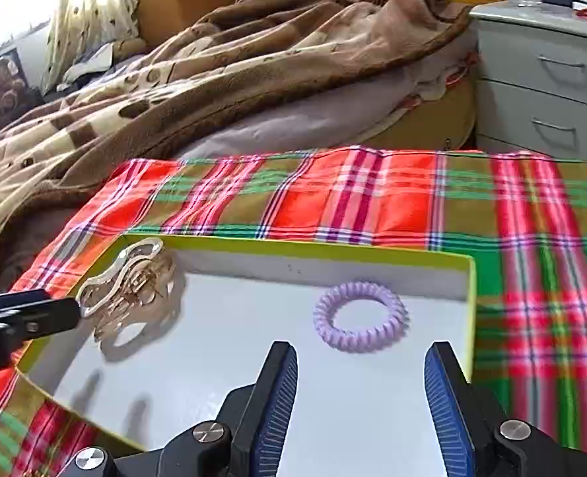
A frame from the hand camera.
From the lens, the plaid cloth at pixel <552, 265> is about 23.0 cm away.
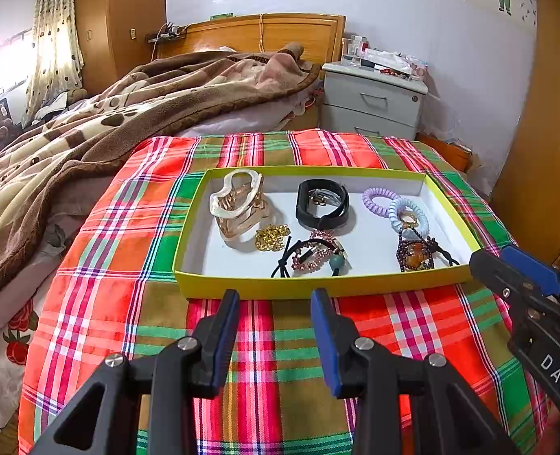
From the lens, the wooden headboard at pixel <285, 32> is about 107.0 cm away.
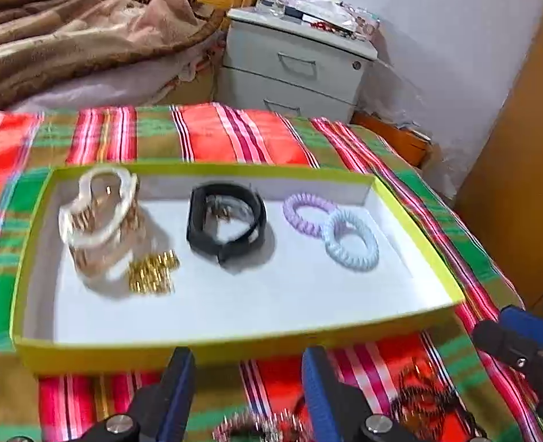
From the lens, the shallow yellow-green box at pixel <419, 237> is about 26.9 cm away.
